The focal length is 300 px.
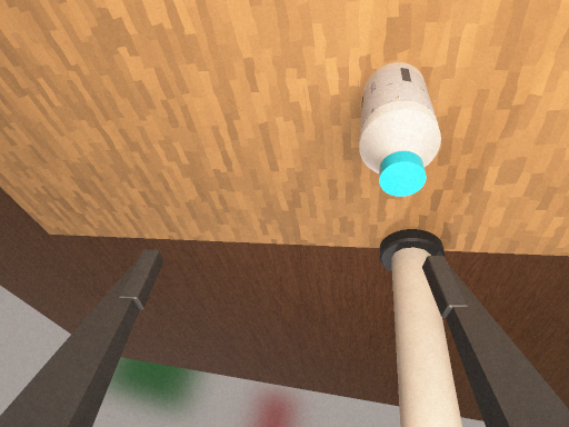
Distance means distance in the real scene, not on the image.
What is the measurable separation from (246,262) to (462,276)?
4.807 ft

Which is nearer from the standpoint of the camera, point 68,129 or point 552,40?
point 552,40

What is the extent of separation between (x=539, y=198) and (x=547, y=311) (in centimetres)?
222.6

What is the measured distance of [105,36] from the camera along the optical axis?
1.066ft

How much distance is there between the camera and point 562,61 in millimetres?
258

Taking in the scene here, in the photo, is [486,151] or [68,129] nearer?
[486,151]

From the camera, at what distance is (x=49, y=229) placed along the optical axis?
644 mm

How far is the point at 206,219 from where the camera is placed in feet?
1.670

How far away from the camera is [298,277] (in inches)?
89.24

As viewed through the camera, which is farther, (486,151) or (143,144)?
(143,144)

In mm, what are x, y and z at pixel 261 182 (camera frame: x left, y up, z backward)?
(32, 43, -425)

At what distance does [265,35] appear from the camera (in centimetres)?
29.1

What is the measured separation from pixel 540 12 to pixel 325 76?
0.177 metres

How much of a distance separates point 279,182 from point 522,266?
1915mm

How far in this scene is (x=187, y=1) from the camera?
0.285 m

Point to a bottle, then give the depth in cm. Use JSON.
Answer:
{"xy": [398, 128], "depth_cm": 21.3}

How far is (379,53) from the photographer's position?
0.927ft

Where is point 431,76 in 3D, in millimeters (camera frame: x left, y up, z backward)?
(-141, 131, -286)
